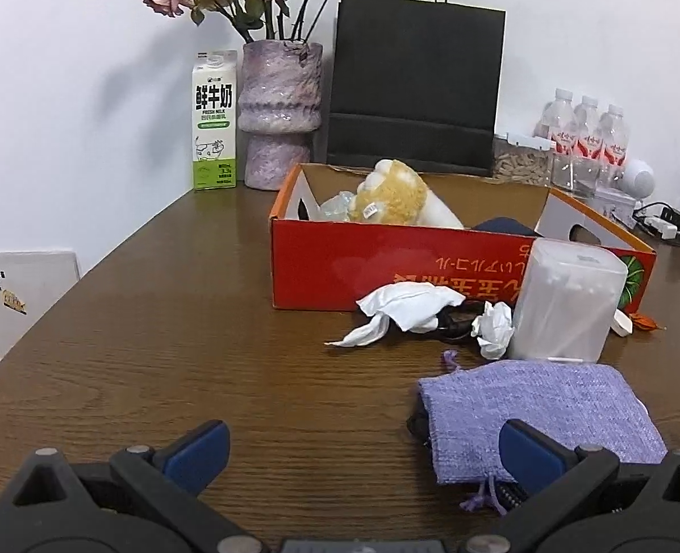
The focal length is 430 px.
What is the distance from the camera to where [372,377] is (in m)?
0.252

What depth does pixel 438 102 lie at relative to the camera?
0.597m

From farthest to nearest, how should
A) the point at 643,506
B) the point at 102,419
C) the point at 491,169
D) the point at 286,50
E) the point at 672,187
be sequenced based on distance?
1. the point at 672,187
2. the point at 491,169
3. the point at 286,50
4. the point at 102,419
5. the point at 643,506

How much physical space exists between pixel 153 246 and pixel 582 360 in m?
0.426

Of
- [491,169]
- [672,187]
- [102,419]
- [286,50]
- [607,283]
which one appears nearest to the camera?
[102,419]

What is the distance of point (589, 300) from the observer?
0.753 ft

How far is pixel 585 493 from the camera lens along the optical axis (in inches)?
2.59

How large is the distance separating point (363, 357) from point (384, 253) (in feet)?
0.247

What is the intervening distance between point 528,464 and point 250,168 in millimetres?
638

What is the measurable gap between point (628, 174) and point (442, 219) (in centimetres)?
55.3

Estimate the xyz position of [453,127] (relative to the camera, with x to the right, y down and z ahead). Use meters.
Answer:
(0.170, -0.232, 0.610)

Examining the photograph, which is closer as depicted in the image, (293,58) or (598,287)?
(598,287)

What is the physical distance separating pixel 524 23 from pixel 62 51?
90.6 cm

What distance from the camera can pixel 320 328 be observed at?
0.299 metres

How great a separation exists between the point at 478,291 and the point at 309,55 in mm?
468

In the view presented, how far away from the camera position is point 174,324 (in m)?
0.297

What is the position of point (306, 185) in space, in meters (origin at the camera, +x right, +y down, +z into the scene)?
(-0.039, -0.106, 0.486)

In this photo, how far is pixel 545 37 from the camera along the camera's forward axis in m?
0.629

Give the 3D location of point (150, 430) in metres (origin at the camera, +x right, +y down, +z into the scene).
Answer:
(-0.103, 0.080, 0.201)

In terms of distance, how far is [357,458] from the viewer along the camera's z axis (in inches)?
7.59

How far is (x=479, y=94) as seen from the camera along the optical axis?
583mm

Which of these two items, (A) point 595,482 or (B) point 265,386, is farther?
(B) point 265,386

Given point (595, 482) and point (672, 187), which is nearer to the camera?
point (595, 482)
